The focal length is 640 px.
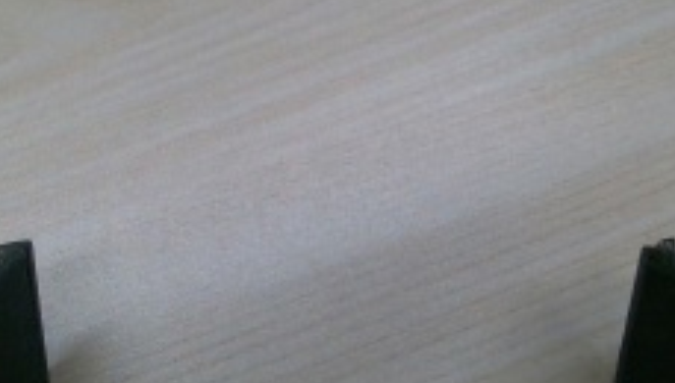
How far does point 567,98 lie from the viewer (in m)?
0.130

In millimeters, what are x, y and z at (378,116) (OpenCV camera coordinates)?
(7, -14, 124)

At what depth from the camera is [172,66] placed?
127mm

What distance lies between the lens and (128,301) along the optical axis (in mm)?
99

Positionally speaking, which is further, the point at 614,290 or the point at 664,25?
the point at 664,25

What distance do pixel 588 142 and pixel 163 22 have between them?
0.087m

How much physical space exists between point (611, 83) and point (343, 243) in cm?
6.5

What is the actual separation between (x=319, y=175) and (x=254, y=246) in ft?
0.060

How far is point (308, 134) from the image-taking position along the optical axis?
0.120 m

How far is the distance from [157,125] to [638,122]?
0.091 metres

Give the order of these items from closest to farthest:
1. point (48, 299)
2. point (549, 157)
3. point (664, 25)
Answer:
1. point (48, 299)
2. point (549, 157)
3. point (664, 25)

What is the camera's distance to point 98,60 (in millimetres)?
127

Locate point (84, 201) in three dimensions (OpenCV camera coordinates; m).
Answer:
(-0.045, 0.002, 0.109)

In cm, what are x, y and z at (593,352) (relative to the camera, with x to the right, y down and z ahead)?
(4.0, 2.5, 10.2)

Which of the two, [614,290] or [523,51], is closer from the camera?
[614,290]

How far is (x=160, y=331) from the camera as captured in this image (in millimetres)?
97

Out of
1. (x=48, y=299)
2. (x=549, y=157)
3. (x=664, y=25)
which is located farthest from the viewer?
(x=664, y=25)

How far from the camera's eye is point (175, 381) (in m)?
0.093

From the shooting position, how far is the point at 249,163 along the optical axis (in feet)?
0.379

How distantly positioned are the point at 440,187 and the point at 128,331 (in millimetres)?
59

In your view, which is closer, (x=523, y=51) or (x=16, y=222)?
(x=16, y=222)

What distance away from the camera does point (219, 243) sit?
10.6 centimetres
